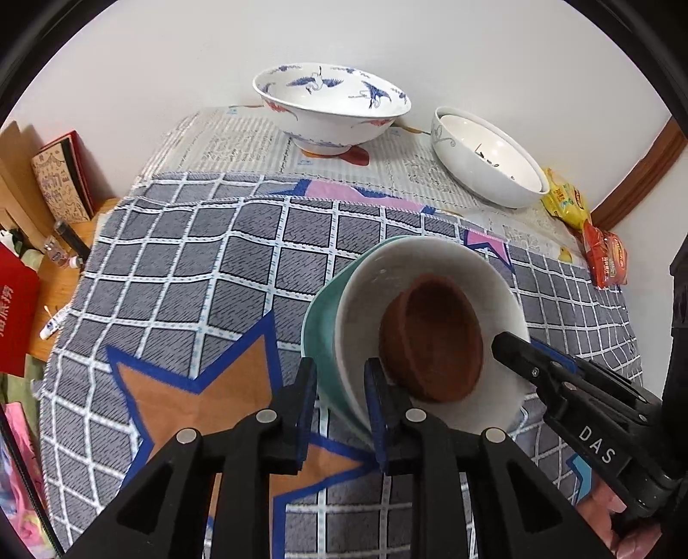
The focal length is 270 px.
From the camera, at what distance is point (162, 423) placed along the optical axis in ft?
0.406

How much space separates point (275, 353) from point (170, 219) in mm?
161

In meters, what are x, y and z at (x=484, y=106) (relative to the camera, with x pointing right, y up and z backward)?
(0.242, 0.323, -0.305)

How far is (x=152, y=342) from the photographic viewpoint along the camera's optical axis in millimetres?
139

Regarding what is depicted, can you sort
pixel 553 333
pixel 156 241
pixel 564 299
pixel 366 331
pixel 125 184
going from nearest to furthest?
pixel 366 331 → pixel 156 241 → pixel 553 333 → pixel 564 299 → pixel 125 184

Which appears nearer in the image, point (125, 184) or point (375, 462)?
point (375, 462)

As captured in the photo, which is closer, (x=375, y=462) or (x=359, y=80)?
(x=375, y=462)

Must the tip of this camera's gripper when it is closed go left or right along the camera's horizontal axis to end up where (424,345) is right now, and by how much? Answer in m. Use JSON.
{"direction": "right", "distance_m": 0.047}

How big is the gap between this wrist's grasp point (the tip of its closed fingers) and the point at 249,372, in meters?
0.063

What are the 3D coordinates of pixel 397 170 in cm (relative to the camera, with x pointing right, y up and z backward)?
(7.0, 15.7, -29.1)

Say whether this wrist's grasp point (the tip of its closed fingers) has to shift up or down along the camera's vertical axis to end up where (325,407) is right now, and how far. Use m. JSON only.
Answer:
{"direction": "down", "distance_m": 0.036}

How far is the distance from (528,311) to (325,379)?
24.9cm

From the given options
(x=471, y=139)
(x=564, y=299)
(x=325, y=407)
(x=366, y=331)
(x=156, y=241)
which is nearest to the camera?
(x=366, y=331)

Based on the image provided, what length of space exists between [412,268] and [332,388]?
0.080 m

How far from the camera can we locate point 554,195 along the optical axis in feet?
1.105

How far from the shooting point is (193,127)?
0.888 feet

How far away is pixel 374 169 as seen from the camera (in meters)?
0.284

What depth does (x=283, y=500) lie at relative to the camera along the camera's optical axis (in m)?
0.133

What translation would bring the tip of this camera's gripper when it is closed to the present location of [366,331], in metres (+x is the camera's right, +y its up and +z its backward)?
(0.014, 0.018, -0.004)

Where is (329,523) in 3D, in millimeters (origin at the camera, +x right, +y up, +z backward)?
(-7, -150, -129)

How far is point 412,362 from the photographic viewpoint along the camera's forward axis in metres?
0.114

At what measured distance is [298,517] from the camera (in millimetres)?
129

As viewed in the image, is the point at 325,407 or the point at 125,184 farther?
the point at 125,184

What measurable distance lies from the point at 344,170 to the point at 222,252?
0.170 meters

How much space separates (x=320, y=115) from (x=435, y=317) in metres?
0.195

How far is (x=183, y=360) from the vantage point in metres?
0.139

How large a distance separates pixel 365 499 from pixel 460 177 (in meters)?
0.348
